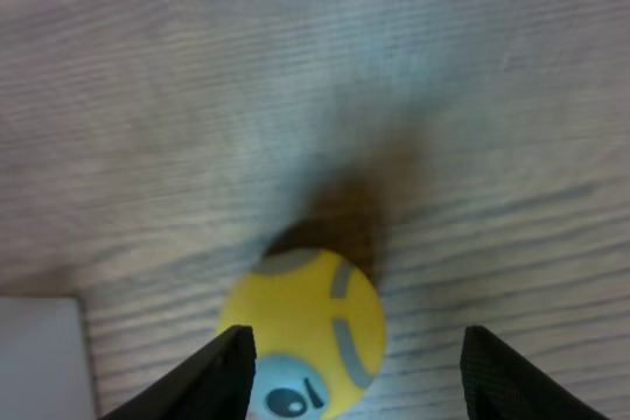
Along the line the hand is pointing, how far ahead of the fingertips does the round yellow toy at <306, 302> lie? 2.4 centimeters
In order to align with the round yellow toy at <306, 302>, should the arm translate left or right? Left
